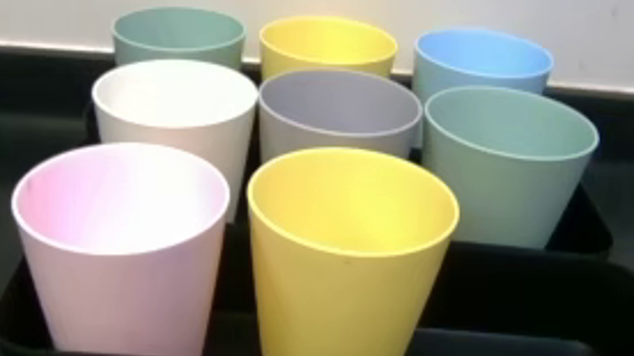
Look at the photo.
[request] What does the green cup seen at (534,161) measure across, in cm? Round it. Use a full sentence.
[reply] From the image, the width of the green cup seen at (534,161) is estimated at 7 cm.
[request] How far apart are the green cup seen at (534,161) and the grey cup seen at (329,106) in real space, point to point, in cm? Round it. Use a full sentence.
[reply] The real-world distance between the green cup seen at (534,161) and the grey cup seen at (329,106) is approximately 10 cm.
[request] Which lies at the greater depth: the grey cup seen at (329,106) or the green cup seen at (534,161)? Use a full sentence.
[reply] Of the grey cup seen at (329,106) and the green cup seen at (534,161), the more distant from the viewpoint is the grey cup.
